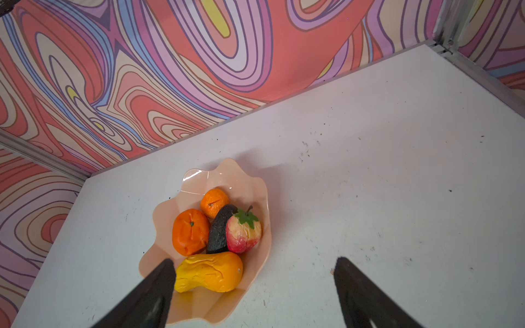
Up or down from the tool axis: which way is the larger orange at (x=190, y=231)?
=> To aim directly at the larger orange at (x=190, y=231), the end effector must shift, in its own frame, down.
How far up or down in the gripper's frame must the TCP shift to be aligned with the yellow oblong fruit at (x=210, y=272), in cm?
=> The up/down move of the end effector in its own frame that lines it up with the yellow oblong fruit at (x=210, y=272) is 16 centimetres down.
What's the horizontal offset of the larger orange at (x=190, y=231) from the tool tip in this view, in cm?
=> 11 centimetres to the left or so.
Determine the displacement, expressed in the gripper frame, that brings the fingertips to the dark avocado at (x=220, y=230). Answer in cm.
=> Measured from the fingertips in the gripper's frame, the dark avocado at (x=220, y=230) lies 5 centimetres to the left, 15 centimetres down and 17 centimetres forward.
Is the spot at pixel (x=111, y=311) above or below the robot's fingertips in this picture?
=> The spot at pixel (x=111, y=311) appears below the robot's fingertips in the picture.
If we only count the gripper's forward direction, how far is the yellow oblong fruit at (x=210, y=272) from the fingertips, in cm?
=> 11 centimetres ahead.
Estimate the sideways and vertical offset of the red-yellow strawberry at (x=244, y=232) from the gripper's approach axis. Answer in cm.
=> Move 1 centimetre to the left and 12 centimetres down.
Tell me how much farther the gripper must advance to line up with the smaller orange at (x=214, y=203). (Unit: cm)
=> I'd say 22 centimetres.
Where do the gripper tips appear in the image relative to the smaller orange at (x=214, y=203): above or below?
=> In the image, the gripper tips are below the smaller orange at (x=214, y=203).
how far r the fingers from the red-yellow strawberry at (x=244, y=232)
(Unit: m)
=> That's about 0.19 metres.
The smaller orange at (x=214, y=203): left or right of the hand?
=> For the smaller orange at (x=214, y=203), it's left.
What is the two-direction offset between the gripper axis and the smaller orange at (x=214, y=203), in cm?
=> Aligning the claw with the smaller orange at (x=214, y=203) in the gripper frame takes 7 centimetres to the left and 13 centimetres down.
